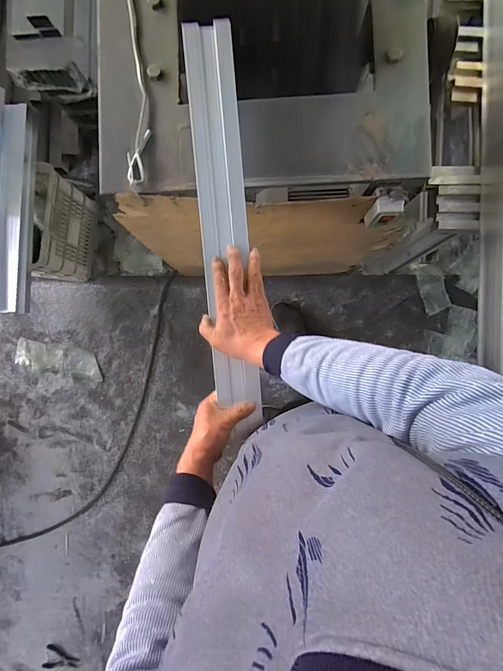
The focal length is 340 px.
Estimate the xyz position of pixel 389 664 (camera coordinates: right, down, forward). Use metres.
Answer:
(0.059, 0.141, 0.145)

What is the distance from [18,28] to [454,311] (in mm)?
1837

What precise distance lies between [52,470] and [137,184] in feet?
4.501

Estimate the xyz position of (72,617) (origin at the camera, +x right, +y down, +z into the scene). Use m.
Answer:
(-0.780, 1.228, 1.474)

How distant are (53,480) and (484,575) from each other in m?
1.718

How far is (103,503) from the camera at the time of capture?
1.452 meters

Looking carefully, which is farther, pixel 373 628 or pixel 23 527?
pixel 23 527

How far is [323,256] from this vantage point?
1.144 meters

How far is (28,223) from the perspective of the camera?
1.144 meters

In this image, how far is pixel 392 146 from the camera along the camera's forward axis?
62.9cm

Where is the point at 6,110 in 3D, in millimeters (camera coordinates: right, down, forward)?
(-816, -750, 1124)

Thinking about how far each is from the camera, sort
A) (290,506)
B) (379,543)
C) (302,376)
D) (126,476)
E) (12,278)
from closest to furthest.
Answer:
(379,543) → (290,506) → (302,376) → (12,278) → (126,476)

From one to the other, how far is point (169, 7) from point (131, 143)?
10.64 inches

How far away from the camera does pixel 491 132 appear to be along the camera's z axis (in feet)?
2.599

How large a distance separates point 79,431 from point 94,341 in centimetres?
38.6

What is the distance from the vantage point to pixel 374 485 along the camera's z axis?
230 mm

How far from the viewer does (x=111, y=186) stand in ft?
2.118

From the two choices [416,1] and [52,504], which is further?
[52,504]

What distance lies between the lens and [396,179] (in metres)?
0.630

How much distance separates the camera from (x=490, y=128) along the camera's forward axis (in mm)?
795

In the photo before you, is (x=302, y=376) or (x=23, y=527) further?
(x=23, y=527)

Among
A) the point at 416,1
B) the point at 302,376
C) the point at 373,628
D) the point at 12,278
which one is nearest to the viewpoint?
the point at 373,628

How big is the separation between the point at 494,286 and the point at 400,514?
0.745 m
